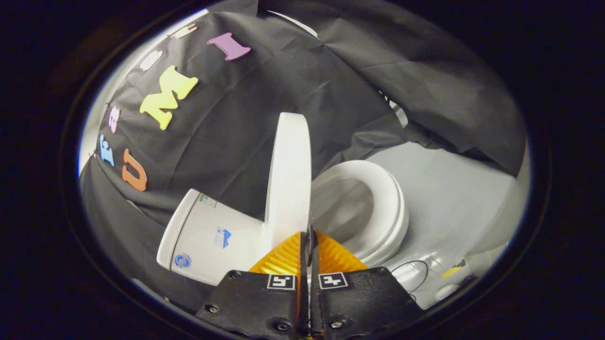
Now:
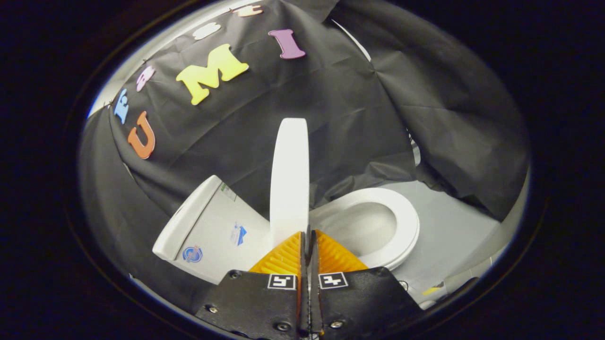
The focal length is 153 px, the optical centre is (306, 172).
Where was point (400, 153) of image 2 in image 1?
[382, 117]
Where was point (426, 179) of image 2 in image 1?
[419, 138]
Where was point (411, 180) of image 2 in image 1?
[403, 143]
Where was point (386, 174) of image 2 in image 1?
[374, 141]
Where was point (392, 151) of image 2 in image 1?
[372, 117]
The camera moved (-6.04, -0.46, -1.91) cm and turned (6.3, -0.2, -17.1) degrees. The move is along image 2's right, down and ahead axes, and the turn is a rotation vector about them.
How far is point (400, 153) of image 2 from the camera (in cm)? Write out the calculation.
Same point in image 1: (382, 117)
Lens distortion: too large to triangulate
Depth ~ 77.8 cm
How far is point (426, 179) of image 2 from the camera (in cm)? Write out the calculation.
Same point in image 1: (419, 138)
Lens distortion: too large to triangulate
Depth ~ 66.3 cm
